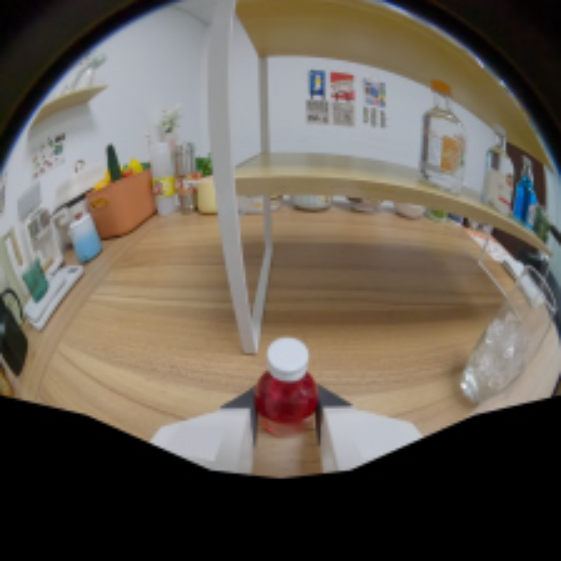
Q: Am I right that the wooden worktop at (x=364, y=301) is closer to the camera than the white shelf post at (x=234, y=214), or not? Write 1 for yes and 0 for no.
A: 0
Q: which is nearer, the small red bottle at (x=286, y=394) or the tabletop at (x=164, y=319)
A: It looks like the small red bottle is nearer.
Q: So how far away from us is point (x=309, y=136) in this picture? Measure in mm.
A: The camera is 1497 mm from point (x=309, y=136).
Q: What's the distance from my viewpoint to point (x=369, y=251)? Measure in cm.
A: The camera is 35.5 cm from point (x=369, y=251).
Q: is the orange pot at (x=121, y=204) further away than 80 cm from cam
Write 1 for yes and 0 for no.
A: 0
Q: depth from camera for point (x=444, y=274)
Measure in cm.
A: 30.0 cm or so.
